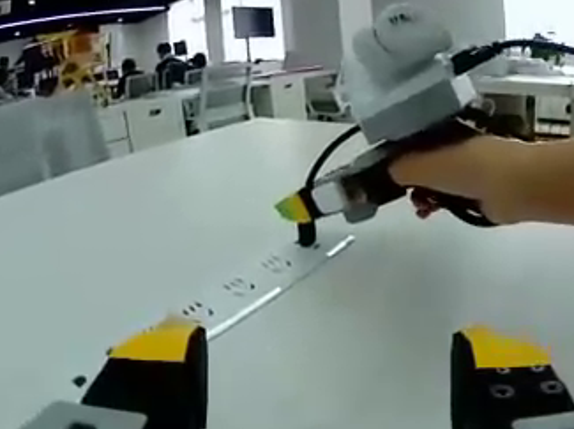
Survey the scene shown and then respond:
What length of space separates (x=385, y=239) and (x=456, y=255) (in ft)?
0.231

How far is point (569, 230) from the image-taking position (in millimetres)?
287

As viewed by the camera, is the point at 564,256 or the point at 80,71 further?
the point at 80,71

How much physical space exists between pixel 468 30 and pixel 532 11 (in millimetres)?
902

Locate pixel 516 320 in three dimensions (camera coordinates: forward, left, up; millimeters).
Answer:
(209, -149, -77)

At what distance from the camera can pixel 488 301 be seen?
23.4 centimetres

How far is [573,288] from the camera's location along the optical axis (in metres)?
0.217

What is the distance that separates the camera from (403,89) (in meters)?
0.201

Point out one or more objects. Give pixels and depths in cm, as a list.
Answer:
- power strip [239,295]: 28.7 cm
- connector [304,232]: 33.7 cm

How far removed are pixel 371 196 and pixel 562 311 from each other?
0.163 m

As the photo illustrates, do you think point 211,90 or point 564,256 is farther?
point 211,90

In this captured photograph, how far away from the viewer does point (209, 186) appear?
0.539 meters

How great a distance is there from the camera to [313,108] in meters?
3.324

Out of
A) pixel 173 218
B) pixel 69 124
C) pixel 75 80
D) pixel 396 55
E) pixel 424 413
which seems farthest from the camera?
pixel 75 80

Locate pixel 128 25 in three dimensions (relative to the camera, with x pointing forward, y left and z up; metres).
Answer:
(5.421, 2.841, 3.108)

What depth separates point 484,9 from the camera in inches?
136.04

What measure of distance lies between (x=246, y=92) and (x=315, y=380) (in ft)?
8.342

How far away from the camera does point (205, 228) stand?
40.8 cm
